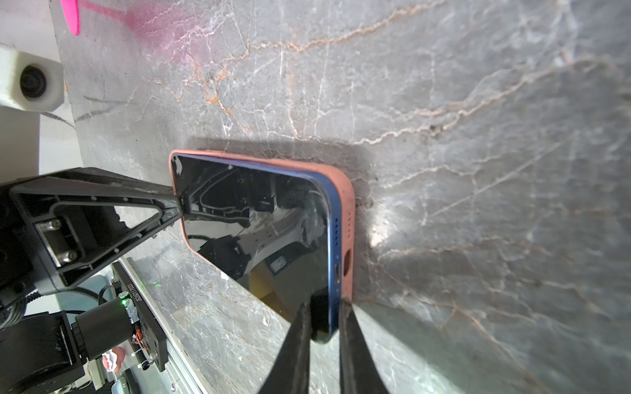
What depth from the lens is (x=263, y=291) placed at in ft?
0.384

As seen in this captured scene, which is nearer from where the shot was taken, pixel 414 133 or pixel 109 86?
pixel 414 133

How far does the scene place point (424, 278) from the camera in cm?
8.1

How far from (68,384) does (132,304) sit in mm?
92

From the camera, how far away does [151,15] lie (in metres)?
0.166

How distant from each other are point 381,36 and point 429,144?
3.8 centimetres

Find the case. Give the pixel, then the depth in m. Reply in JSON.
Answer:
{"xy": [347, 204], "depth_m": 0.088}

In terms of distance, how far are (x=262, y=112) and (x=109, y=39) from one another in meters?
0.247

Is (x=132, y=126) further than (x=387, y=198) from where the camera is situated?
Yes

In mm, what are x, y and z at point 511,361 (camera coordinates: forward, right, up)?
(70, 59, -51)

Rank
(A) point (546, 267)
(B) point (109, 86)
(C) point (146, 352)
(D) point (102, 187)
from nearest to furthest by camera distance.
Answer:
(A) point (546, 267)
(D) point (102, 187)
(B) point (109, 86)
(C) point (146, 352)

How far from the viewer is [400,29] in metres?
0.071

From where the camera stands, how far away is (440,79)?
0.221 ft

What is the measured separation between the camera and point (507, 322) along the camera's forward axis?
2.71 inches

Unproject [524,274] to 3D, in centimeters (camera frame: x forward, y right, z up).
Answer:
(6.4, 5.8, -2.3)

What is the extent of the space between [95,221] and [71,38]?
334 millimetres

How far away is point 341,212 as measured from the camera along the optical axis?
0.084 meters

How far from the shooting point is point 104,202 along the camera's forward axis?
0.475ft
